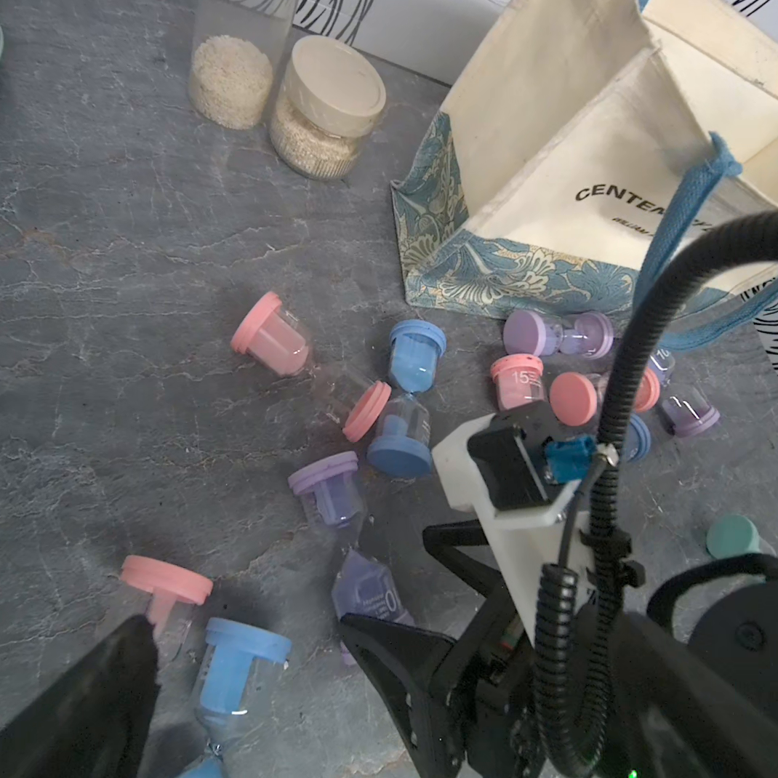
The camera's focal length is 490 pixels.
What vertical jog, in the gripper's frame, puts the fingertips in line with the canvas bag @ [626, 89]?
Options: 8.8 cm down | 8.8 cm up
8.8 cm up
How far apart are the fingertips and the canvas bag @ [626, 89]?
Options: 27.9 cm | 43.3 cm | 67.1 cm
27.9 cm
